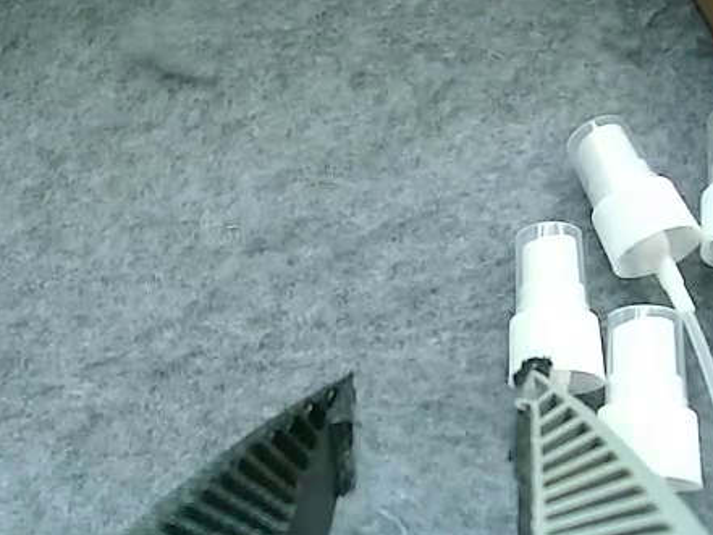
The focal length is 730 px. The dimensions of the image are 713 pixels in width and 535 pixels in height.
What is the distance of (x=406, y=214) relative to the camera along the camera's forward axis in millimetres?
218

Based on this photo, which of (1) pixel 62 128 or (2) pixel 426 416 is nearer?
(2) pixel 426 416

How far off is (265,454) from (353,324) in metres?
0.097

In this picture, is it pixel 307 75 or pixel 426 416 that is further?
pixel 307 75

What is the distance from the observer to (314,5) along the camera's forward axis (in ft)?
0.849

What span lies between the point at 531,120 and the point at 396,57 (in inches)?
2.00

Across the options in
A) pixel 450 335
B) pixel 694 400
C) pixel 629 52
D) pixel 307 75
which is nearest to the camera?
pixel 694 400

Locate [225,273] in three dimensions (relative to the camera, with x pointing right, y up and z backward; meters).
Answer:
(-0.040, -0.002, -0.223)

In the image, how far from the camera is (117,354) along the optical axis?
219 millimetres

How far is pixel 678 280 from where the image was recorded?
7.24 inches

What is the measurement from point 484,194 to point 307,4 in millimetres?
100

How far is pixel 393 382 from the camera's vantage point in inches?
7.78

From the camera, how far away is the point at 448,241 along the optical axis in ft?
0.693

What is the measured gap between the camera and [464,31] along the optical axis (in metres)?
0.241

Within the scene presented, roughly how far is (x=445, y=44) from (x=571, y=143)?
0.058 m

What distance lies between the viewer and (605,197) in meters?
0.194

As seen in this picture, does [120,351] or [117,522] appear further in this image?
[120,351]

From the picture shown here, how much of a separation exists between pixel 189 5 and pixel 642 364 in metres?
0.200

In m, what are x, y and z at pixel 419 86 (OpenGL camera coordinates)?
(0.020, 0.058, -0.235)

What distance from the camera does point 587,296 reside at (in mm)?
196

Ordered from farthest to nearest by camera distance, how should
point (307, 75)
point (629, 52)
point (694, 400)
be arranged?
point (307, 75) → point (629, 52) → point (694, 400)

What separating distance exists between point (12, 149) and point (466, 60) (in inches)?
6.28

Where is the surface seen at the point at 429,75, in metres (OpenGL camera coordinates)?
(0.023, 0.062, -0.236)
